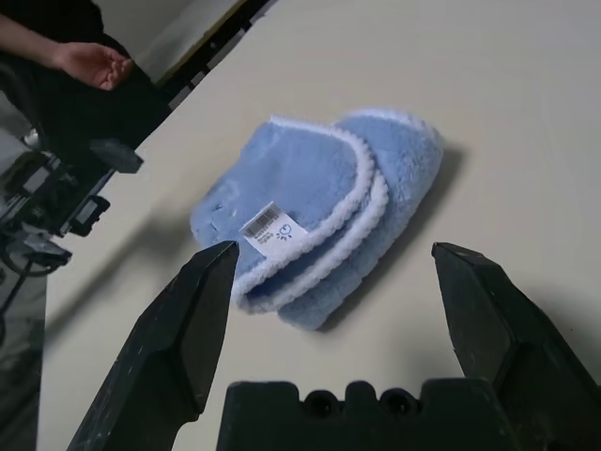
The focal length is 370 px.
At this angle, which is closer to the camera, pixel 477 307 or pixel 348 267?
pixel 477 307

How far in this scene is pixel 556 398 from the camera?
69 millimetres

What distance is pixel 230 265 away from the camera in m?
0.119

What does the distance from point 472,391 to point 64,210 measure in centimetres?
30.9

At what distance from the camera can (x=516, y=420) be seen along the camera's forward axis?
7.9 centimetres

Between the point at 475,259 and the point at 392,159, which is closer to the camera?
the point at 475,259

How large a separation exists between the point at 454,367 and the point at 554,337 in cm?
8.8

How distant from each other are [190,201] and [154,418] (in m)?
0.325

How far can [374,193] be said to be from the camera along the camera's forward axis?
7.70 inches

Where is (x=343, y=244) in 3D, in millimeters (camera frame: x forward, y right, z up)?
(190, 24, -9)

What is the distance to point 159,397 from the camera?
7.6 centimetres

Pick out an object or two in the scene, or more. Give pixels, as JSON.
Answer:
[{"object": "white label", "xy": [273, 228]}, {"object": "towel", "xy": [319, 208]}]

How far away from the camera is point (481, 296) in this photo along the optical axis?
91 mm

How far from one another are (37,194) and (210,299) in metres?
0.246

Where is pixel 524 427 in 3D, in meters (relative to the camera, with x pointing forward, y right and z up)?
(0.076, 0.047, -0.042)

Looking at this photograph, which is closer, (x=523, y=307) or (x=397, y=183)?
(x=523, y=307)

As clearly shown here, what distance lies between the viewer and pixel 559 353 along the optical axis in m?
0.071

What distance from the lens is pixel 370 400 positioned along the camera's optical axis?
0.064 m
